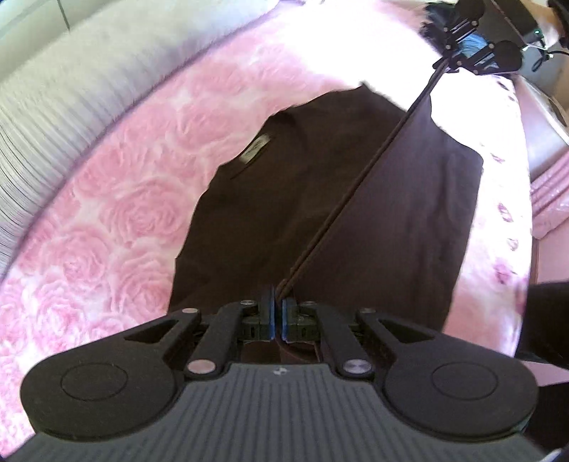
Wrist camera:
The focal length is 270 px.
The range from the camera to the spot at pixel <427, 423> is 4.0 centimeters.
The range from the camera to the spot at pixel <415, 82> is 51.6 centimeters.
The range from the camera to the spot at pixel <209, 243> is 33.1 centimeters.
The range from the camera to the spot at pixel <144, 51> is 37.1 centimeters.
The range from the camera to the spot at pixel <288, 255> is 32.6 centimeters.
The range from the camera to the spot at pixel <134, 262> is 32.1 centimeters.
